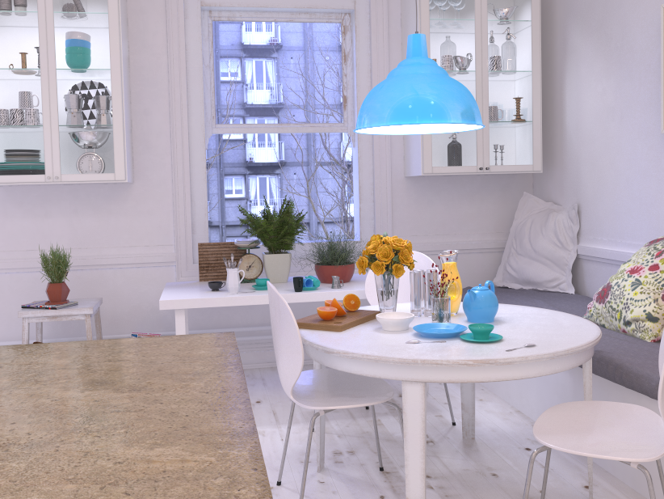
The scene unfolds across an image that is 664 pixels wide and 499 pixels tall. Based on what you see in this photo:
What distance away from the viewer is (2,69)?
13.2 feet

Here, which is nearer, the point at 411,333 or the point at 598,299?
the point at 411,333

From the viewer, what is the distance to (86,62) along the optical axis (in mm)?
4101

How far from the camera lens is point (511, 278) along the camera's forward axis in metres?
4.75

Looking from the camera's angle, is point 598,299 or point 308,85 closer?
point 598,299

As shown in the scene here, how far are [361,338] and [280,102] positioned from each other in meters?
2.68

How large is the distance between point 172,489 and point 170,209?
398 centimetres

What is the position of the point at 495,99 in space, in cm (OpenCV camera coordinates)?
(105, -96, 456)

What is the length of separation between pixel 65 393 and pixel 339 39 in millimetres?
4105

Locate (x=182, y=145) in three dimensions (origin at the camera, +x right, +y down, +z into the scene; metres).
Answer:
(-0.97, -0.67, 4.61)

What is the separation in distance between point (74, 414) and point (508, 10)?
417 cm

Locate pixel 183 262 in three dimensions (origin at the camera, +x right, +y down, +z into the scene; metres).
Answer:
(-0.96, 0.08, 4.67)

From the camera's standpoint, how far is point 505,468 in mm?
2972

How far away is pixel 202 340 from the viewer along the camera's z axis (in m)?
1.57

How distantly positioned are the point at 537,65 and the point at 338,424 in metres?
2.63

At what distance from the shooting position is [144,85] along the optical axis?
4.55 metres

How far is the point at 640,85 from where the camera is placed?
3774mm

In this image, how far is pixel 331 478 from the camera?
2.92 meters

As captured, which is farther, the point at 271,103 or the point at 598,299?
the point at 271,103

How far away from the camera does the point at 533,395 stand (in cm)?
354

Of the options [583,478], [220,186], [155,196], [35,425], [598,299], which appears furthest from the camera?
[220,186]

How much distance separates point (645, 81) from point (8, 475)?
3.71 metres

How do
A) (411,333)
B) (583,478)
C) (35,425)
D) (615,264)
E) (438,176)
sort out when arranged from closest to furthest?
(35,425) < (411,333) < (583,478) < (615,264) < (438,176)
